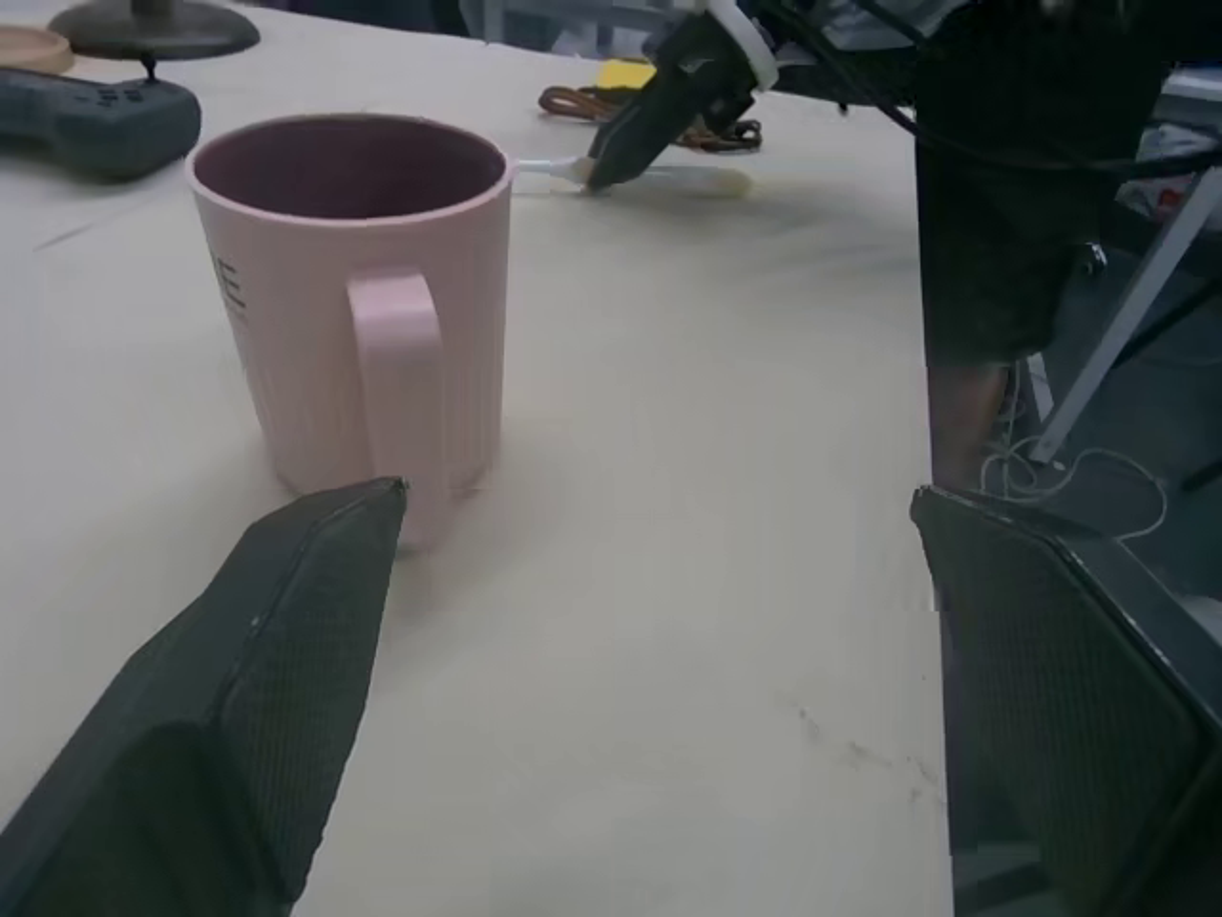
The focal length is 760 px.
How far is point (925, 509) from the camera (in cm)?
10.4
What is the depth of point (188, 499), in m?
0.215
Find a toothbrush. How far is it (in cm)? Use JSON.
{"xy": [694, 180], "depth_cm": 44.7}
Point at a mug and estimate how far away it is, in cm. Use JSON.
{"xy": [358, 228], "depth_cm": 15.5}
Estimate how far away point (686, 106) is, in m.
0.375
